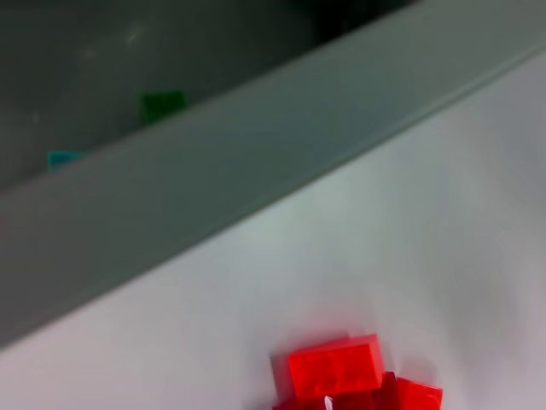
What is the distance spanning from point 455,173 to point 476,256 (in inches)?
1.48

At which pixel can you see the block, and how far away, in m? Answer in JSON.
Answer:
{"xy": [334, 366], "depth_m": 0.198}

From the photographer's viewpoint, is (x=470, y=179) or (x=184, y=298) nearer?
(x=184, y=298)

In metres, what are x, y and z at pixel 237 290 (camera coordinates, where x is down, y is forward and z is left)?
(0.032, 0.203, 0.012)

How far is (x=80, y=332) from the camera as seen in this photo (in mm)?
187

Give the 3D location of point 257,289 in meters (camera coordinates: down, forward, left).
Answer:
(0.032, 0.205, 0.004)

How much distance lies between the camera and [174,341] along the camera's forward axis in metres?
0.20

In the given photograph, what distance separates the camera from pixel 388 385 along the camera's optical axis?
0.20 m

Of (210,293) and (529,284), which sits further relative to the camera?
(529,284)

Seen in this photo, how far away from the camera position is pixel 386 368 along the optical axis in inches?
8.40

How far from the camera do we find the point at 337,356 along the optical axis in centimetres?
19.8

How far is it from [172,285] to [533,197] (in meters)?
0.17

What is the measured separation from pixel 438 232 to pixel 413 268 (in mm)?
20

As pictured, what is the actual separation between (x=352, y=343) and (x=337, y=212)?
0.05 meters

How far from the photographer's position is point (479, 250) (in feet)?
0.76

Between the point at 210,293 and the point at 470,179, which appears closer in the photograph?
the point at 210,293

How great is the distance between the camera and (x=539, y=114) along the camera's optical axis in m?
0.25

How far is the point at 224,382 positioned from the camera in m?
0.20
